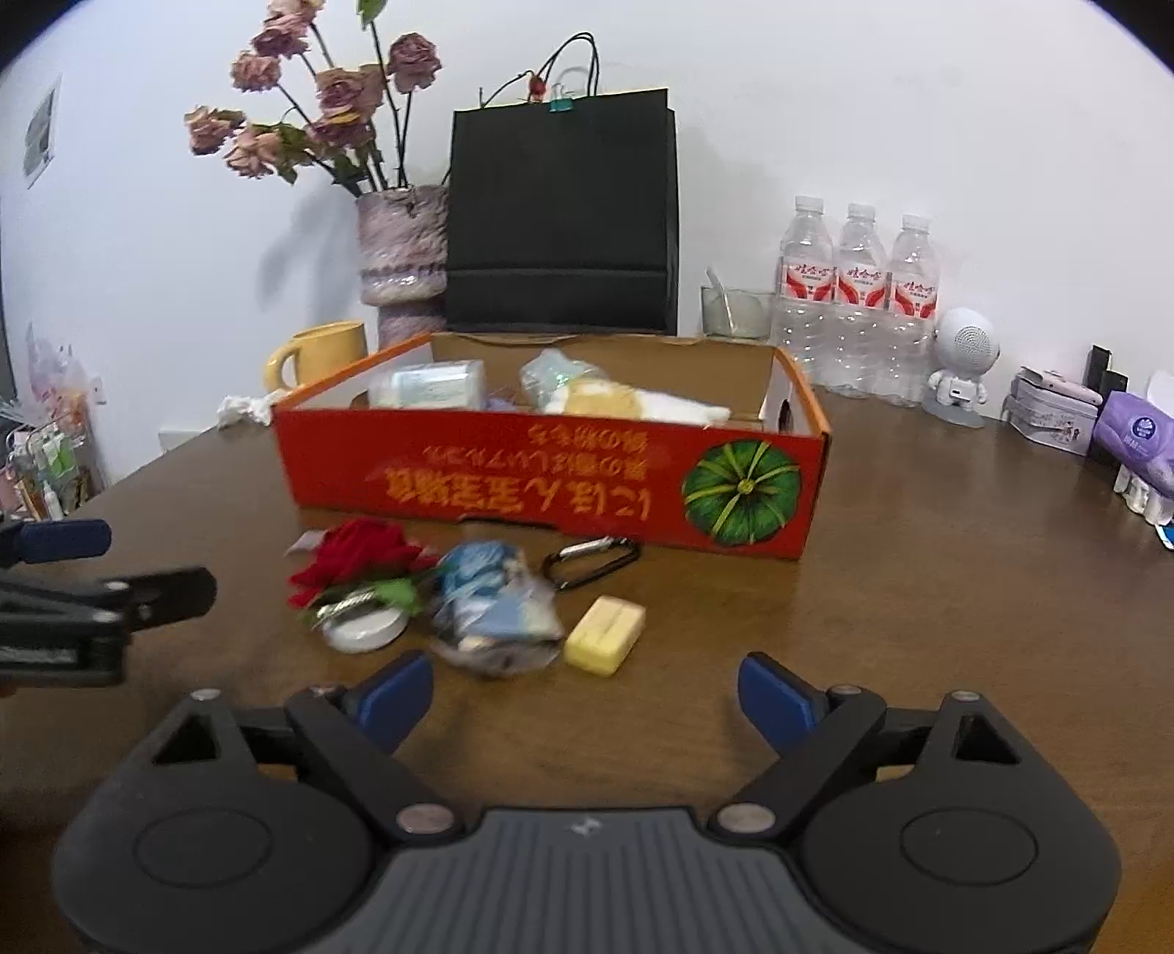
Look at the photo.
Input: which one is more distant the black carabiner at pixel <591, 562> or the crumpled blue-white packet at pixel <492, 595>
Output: The black carabiner
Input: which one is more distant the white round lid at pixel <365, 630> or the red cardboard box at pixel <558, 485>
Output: The red cardboard box
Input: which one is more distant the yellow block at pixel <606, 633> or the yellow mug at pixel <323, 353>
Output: The yellow mug
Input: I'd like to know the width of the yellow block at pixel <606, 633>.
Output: 2.5cm
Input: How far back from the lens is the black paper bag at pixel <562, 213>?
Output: 50.7cm
